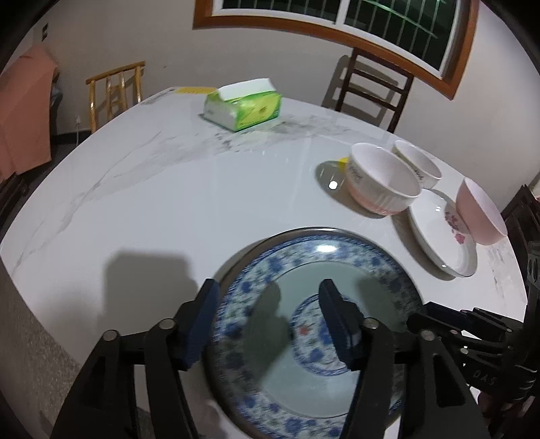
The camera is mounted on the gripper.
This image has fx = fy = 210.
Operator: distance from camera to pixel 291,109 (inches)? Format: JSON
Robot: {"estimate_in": 18.1}
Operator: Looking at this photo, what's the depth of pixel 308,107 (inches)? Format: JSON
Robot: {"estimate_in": 19.7}
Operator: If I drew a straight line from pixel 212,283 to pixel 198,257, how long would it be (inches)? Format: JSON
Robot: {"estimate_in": 3.5}
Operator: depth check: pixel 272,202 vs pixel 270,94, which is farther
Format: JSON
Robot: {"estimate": "pixel 270,94"}
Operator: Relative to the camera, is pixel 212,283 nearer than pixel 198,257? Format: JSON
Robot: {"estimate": true}
